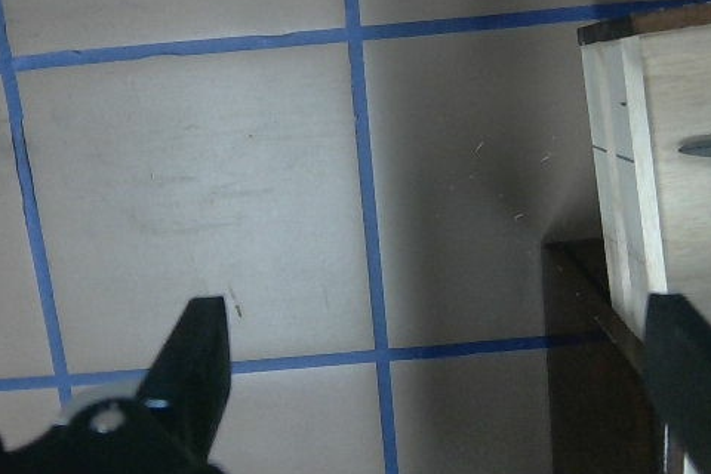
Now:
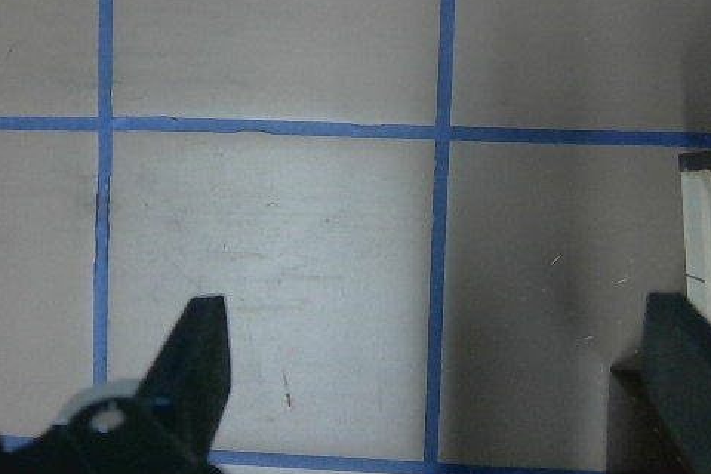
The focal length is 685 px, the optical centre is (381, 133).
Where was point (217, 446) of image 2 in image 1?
hidden
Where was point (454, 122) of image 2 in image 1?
[363, 21]
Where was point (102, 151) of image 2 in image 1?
[9, 94]
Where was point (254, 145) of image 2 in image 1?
[164, 70]
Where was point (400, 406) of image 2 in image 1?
[346, 302]
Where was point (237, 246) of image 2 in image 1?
[164, 172]
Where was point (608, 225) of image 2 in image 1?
[526, 106]
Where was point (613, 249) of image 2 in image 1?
[534, 128]
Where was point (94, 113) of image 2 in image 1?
out of view
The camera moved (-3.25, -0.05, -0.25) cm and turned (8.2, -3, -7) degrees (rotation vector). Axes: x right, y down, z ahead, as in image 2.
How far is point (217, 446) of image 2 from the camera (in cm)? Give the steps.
Match in image 1: hidden, so can't triangulate
Estimated depth ≈ 48.1 cm
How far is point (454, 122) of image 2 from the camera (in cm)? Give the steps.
Match in image 1: (363, 21)
Lens distortion: small
Without the rotation = (363, 21) rotated by (-8.2, 3, 7) degrees = (407, 121)
Disparity in x = 407 − 454 = -47 px
Pixels from centre = 407 − 381 = 26 px
Depth = (focal length × move right − pixels from centre × move ahead) / disparity = (685 × (-3.25) − 26 × (-0.25)) / (-47) = (-2226.25 − (-6.5)) / (-47) = -2219.75 / (-47) = 47.2 cm
